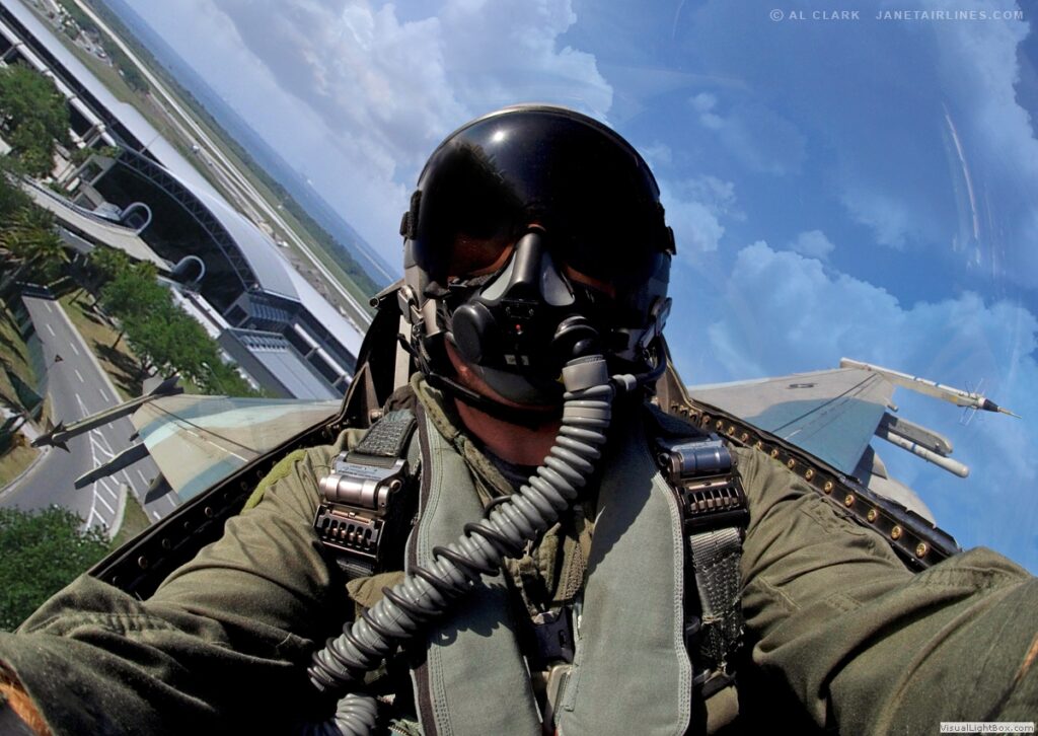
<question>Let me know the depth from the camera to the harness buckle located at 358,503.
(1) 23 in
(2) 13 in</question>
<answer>(1) 23 in</answer>
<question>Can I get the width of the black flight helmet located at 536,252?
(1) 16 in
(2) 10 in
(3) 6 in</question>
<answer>(2) 10 in</answer>
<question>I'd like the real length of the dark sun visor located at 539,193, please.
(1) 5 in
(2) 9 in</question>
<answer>(2) 9 in</answer>
